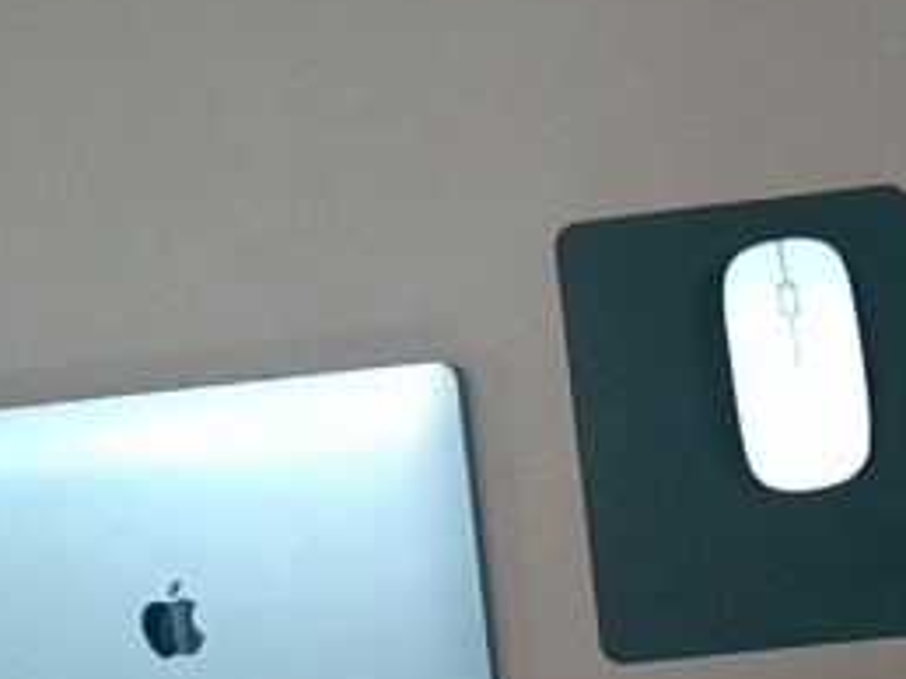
[request] Along its longest axis, how long is the mouse at (799, 362), in cm? Just the number.
[reply] 11.5
[request] Compute the depth of the laptop at (173, 596) in camera coordinates. (in cm) Just the number.
[reply] 64.9
[request] How wide does the mouse at (799, 362) measure, in cm? Just the number.
[reply] 5.8
